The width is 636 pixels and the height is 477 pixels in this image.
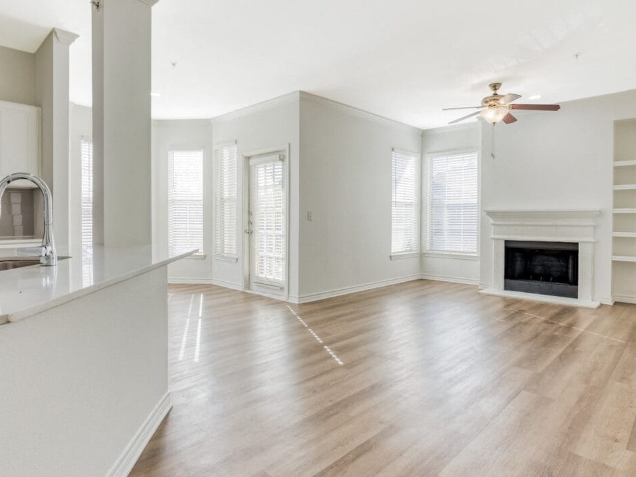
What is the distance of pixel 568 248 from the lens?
5920mm

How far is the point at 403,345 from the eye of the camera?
3.76 metres

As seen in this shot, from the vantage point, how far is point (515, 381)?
302 cm

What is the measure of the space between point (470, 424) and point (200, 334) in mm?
2531

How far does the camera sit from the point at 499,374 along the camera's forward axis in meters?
3.13

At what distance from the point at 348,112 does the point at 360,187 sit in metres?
1.14

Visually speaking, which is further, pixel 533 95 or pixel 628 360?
pixel 533 95

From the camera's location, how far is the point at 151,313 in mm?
2183

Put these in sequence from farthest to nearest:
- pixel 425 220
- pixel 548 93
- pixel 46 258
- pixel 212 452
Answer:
pixel 425 220, pixel 548 93, pixel 212 452, pixel 46 258

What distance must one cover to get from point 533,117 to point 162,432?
6256 mm

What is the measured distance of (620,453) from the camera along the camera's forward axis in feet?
7.18

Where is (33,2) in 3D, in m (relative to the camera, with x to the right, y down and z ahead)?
(-2.13, -1.77, 2.78)

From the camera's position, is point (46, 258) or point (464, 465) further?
point (464, 465)

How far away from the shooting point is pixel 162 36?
3434mm

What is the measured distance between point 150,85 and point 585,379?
372 centimetres

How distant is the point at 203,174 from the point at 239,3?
13.4 ft

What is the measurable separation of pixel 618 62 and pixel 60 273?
5.33m

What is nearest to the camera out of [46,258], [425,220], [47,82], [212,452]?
[46,258]

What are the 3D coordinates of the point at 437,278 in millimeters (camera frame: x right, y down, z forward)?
(2103, 697, 7519)

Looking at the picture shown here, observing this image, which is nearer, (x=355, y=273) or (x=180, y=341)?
(x=180, y=341)

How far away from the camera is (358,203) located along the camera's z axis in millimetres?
6249

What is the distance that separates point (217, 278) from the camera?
666 cm

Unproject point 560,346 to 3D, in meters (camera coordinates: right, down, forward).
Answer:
(2.14, 0.96, 3.84)
